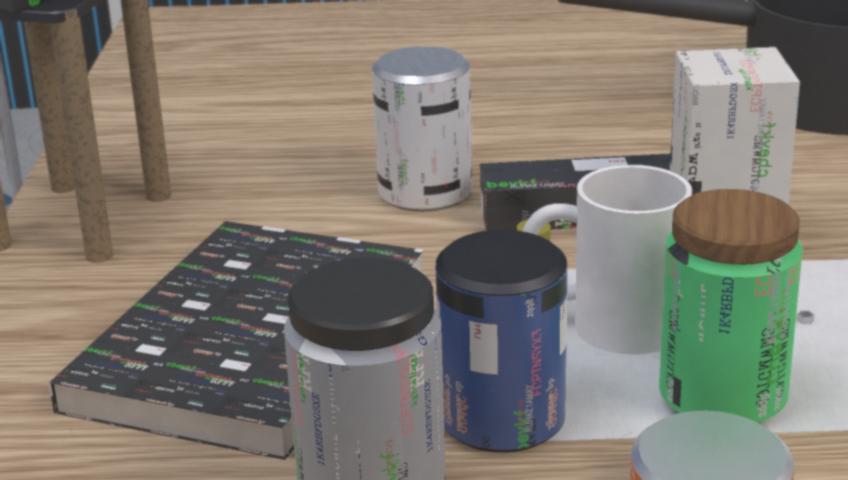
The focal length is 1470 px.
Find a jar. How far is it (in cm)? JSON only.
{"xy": [365, 373], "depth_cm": 71.7}
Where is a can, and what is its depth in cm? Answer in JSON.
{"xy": [503, 339], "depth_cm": 80.4}
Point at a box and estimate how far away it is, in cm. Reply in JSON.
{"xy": [734, 120], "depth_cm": 98.7}
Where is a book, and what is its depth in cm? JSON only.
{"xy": [209, 343], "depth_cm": 91.8}
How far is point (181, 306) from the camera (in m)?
0.961
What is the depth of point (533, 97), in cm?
133.1
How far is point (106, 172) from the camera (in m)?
1.213
